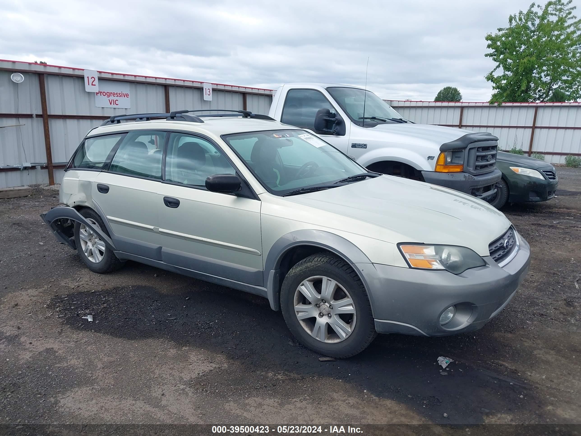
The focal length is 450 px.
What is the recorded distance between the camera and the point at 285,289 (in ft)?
11.3

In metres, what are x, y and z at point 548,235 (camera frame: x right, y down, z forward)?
(3.84, 0.26, 6.76)

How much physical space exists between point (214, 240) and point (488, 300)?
7.09ft

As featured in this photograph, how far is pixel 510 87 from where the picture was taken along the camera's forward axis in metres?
31.5

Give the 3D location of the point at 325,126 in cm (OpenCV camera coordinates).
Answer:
(50, -131, 653)

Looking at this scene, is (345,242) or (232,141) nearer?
(345,242)

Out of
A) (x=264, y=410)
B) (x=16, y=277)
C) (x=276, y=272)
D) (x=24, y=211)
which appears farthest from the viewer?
(x=24, y=211)

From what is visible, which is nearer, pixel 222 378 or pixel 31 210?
pixel 222 378

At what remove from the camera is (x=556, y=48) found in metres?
30.5

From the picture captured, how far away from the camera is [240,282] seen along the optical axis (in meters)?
3.80

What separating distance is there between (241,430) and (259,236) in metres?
1.43

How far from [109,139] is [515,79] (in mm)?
32337

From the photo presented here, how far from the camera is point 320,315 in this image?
3.33m

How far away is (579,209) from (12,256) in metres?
9.59

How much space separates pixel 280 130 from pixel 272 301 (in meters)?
1.81

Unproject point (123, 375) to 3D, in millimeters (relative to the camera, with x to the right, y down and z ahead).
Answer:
(-1175, 1103, 3188)

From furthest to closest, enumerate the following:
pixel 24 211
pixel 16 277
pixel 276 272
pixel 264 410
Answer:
1. pixel 24 211
2. pixel 16 277
3. pixel 276 272
4. pixel 264 410

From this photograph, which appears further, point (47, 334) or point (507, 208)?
point (507, 208)

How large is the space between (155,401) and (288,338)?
118 cm

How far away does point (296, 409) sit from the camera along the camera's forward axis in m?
2.79

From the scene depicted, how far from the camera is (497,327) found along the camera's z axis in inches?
152

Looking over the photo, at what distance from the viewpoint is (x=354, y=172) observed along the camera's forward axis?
4.51 m

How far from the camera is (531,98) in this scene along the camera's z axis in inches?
1233
